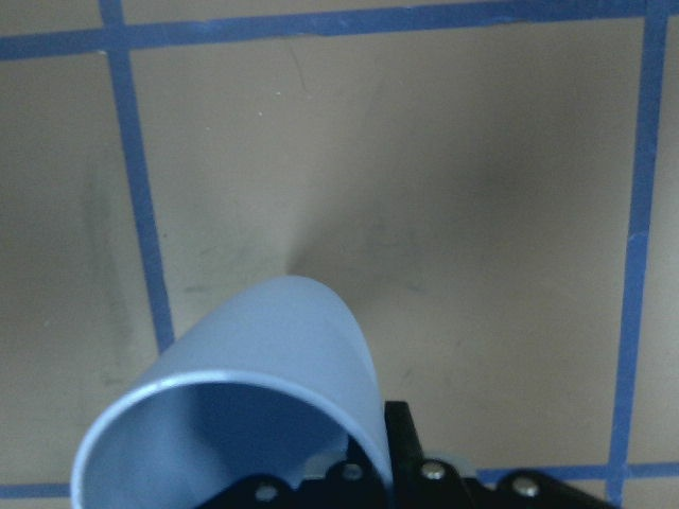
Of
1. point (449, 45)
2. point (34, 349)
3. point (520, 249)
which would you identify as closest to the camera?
point (449, 45)

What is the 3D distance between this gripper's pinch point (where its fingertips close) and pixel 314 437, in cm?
3.1

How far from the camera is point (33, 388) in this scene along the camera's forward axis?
10.47 inches

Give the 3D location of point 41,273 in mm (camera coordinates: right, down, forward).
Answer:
(-151, 9, 248)

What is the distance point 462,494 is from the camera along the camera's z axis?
0.105m

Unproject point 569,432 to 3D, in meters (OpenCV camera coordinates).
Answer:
(0.122, 0.095, 0.264)

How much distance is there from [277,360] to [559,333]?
0.586ft

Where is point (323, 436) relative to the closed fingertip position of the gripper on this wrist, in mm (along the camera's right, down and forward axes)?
(-18, 8, 18)

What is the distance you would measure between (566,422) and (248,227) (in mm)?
195

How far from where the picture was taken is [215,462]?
0.161 m

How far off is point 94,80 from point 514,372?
246 mm

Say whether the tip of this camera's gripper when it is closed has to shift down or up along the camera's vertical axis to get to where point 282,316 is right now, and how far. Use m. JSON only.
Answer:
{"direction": "up", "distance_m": 0.038}

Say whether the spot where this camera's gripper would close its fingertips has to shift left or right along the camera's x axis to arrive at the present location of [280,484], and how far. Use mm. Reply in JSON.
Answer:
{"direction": "left", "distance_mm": 25}

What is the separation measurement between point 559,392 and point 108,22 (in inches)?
11.02

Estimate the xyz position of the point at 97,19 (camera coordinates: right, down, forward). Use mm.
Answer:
(-107, -103, 214)

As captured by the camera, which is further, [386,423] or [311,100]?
[311,100]

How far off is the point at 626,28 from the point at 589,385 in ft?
0.562

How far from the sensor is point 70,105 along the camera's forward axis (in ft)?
0.737

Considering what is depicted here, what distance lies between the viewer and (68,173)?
0.765 feet

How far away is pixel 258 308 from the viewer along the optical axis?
0.161 meters

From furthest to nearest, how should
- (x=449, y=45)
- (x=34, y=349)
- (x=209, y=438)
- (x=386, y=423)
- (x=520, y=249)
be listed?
(x=34, y=349) → (x=520, y=249) → (x=449, y=45) → (x=209, y=438) → (x=386, y=423)

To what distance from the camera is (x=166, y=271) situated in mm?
245

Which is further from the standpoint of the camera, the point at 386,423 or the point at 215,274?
the point at 215,274

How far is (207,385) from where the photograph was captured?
0.174 metres

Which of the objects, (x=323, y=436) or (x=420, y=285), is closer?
(x=323, y=436)

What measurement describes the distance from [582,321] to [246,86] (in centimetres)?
19.8

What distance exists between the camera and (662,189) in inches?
8.95
